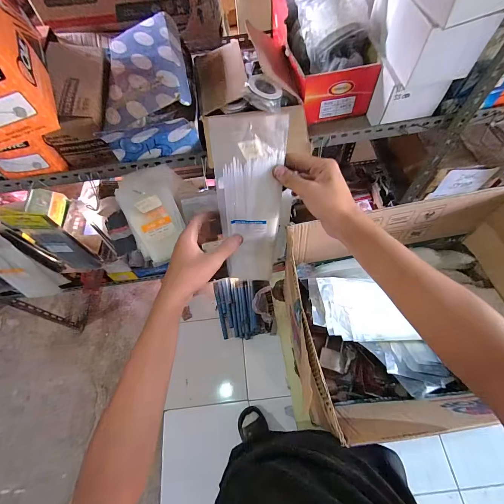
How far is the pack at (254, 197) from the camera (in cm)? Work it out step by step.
Opposite edges: (253, 114), (253, 281)
Actual span ~ 28.8 cm
Span in the image = 281 - 114 = 167 px
Focal length ~ 280 px
Distance = focal length * actual span / span in the image = 280 * 28.8 / 167 = 48.3 cm
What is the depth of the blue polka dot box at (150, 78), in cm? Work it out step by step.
Opposite edges: (153, 15), (153, 158)
Actual span ~ 30.4 cm
Span in the image = 158 - 15 = 143 px
Distance = focal length * actual span / span in the image = 280 * 30.4 / 143 = 59.5 cm
